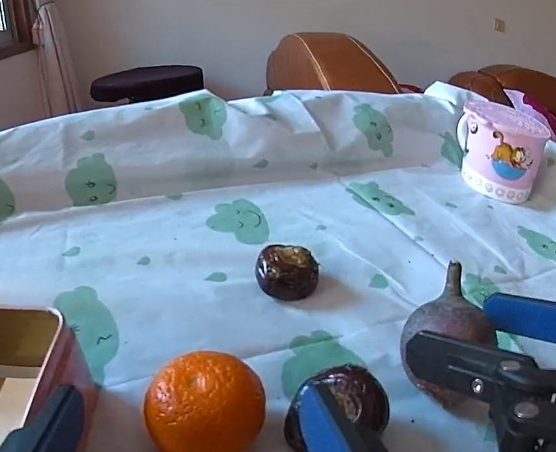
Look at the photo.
1. Find the distance between the surface at (344,63) and the camera.
1.28 m
2. I'd like to know which is nearer the camera: the surface at (98,354) or the surface at (123,92).
the surface at (98,354)
3. Estimate the real-world distance between the surface at (98,354) and the surface at (275,257).
0.11 m
4. How far off is the surface at (430,37) from whoever took this picture?
2.28 m
5. Which is closer to the camera if you compare the surface at (303,62) and the surface at (275,257)?
the surface at (275,257)
